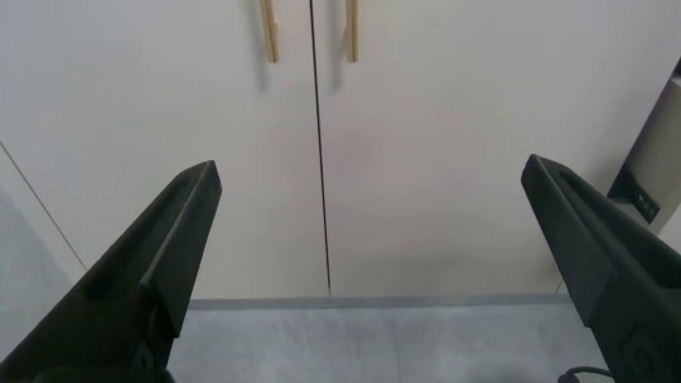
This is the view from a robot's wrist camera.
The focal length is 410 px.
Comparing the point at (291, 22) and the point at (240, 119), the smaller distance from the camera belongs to the point at (291, 22).
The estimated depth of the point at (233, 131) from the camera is 44.5 centimeters.
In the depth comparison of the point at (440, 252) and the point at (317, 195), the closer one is the point at (317, 195).
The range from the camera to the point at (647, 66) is 40.9 centimeters.
